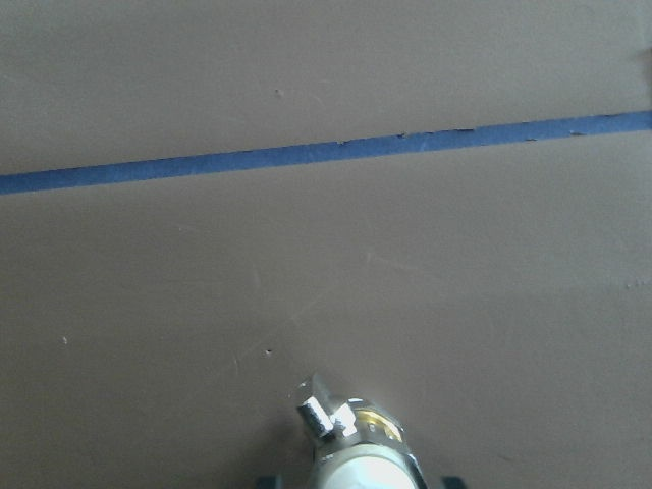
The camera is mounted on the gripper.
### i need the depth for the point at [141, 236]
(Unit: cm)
Somewhere near 24.0 centimetres.

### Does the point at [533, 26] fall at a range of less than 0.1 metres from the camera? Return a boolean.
false

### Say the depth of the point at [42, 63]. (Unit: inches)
That's 9.7 inches.

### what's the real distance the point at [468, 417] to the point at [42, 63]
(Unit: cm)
Estimated: 28.3 centimetres.

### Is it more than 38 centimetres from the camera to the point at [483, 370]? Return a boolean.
false

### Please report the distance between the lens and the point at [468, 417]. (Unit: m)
Estimated at 0.232 metres.

